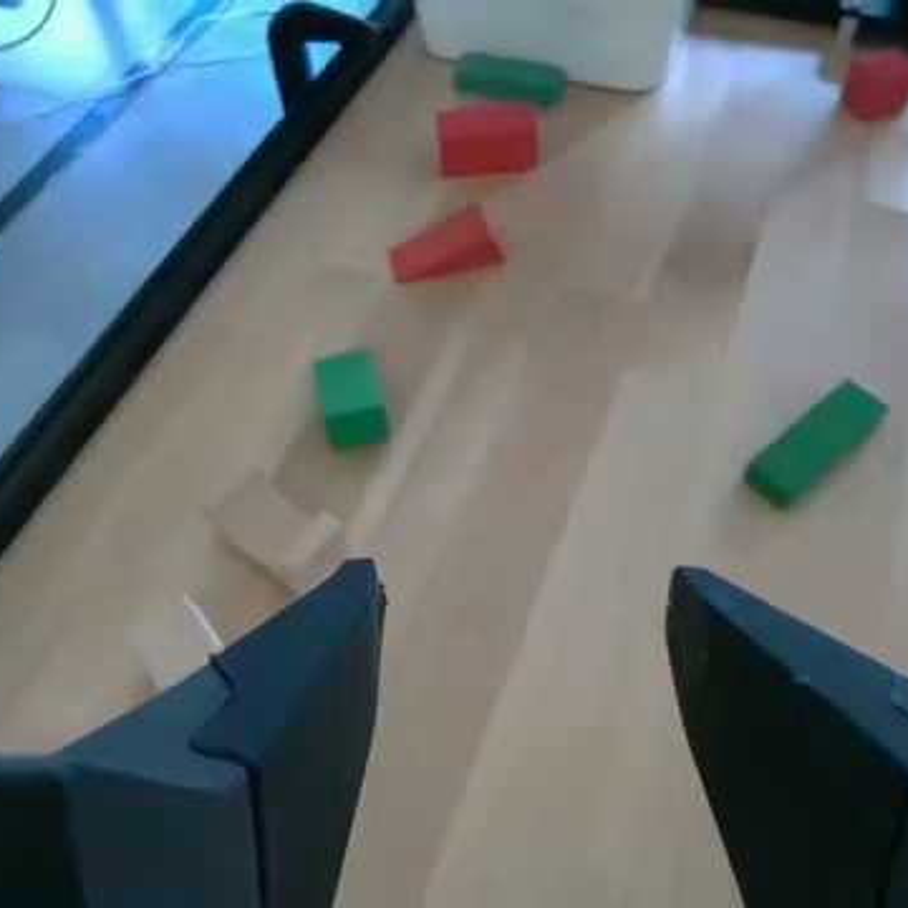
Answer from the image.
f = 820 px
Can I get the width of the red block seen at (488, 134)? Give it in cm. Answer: 4.0
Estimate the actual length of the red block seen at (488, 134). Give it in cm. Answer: 6.2
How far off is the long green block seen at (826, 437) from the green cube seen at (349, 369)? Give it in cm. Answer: 23.5
